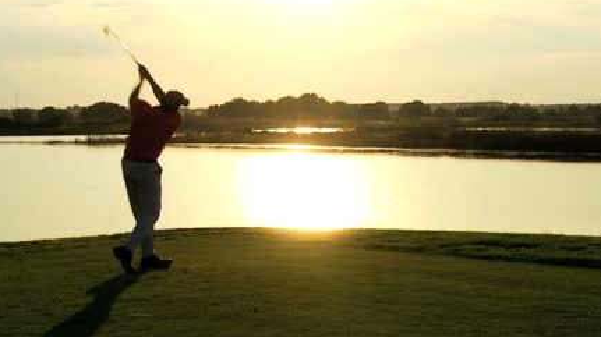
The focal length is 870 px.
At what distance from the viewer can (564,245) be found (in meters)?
13.9

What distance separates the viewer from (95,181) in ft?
145

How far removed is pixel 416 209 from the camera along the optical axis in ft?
102

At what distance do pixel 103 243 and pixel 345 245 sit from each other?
416cm

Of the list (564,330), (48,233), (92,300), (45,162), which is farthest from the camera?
(45,162)

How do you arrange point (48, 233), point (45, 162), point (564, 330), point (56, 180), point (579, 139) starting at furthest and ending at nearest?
point (579, 139) > point (45, 162) > point (56, 180) > point (48, 233) > point (564, 330)

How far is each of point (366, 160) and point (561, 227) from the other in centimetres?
3913

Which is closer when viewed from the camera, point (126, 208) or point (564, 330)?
point (564, 330)

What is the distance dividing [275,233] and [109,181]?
99.5 feet

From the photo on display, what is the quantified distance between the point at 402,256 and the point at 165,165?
4791 cm

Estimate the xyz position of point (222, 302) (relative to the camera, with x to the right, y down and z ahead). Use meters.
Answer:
(-0.81, 1.39, 9.06)

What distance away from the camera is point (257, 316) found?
27.5 ft

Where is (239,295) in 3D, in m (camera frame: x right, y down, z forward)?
(-0.66, 1.37, 9.37)

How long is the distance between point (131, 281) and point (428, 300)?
140 inches

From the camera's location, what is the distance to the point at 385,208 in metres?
32.1

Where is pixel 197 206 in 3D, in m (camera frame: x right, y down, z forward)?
(-3.84, 1.43, 32.57)

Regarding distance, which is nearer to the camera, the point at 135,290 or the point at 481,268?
the point at 135,290

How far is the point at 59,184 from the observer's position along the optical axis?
42.3m

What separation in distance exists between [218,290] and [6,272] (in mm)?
3323

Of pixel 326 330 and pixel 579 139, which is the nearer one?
pixel 326 330

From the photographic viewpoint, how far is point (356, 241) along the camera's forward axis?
14.4 metres

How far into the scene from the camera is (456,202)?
3349 cm

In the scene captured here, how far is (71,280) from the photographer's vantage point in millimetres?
10593
